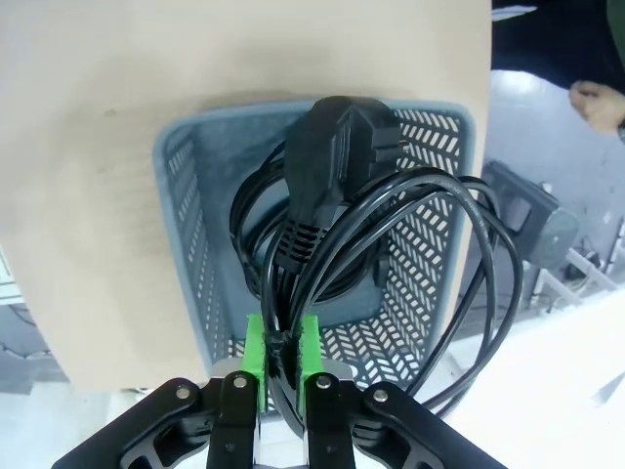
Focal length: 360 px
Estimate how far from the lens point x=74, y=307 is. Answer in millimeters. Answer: roughly 429 millimetres
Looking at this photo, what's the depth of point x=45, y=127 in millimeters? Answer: roughly 323 millimetres
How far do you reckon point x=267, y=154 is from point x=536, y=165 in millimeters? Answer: roughly 1388 millimetres
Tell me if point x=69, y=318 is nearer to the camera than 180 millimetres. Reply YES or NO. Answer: NO
